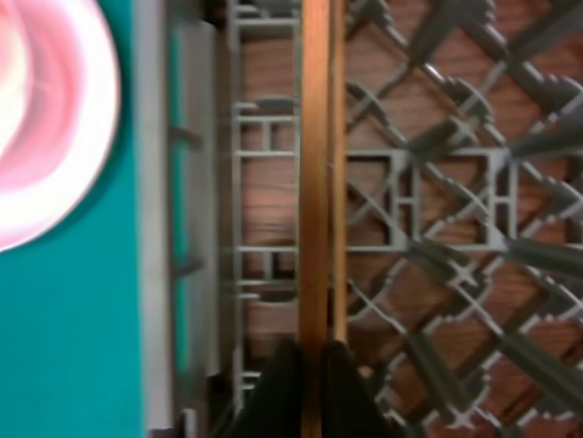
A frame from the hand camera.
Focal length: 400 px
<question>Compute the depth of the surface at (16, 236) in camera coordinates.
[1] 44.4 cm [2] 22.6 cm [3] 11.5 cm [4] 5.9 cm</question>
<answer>2</answer>
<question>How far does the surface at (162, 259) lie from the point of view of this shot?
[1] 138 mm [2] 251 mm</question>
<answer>1</answer>
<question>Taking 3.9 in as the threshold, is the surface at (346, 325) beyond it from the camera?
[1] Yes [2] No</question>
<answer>1</answer>
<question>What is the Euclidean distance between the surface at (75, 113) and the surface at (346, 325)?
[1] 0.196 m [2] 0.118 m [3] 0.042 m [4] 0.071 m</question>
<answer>1</answer>
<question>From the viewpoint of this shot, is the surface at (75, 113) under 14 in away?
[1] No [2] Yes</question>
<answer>2</answer>
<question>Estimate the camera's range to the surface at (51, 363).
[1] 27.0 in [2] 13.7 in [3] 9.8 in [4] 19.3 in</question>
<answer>3</answer>
